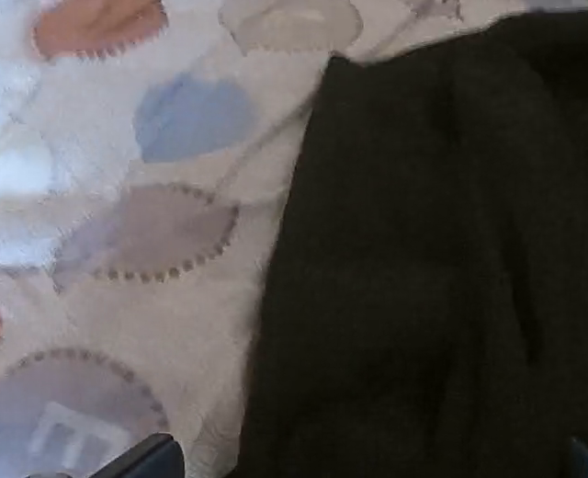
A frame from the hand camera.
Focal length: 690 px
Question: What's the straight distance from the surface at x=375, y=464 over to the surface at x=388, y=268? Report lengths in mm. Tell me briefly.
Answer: Looks like 62 mm.

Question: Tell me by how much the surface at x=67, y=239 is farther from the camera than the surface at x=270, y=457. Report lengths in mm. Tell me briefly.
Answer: Something like 66 mm.

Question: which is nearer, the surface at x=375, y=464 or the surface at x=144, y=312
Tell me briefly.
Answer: I'd say the surface at x=375, y=464.

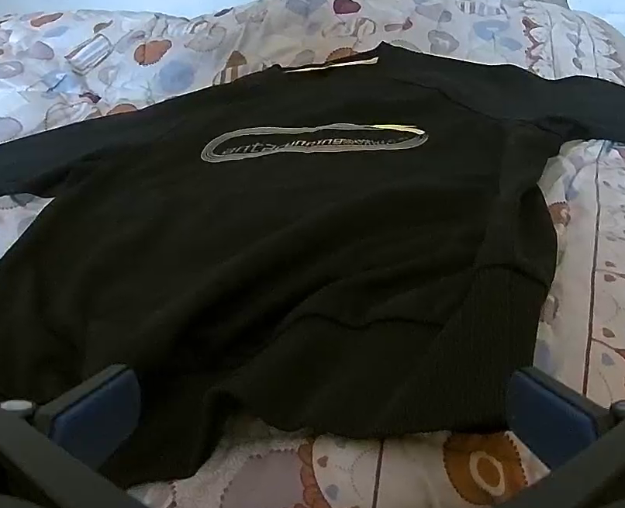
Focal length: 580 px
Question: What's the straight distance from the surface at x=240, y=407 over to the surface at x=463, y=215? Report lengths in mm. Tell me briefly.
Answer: Looks like 186 mm.

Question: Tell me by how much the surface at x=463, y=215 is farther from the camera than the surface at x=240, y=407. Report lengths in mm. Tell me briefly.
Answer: Something like 92 mm.

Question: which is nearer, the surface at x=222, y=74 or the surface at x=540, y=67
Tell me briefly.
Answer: I'd say the surface at x=540, y=67.

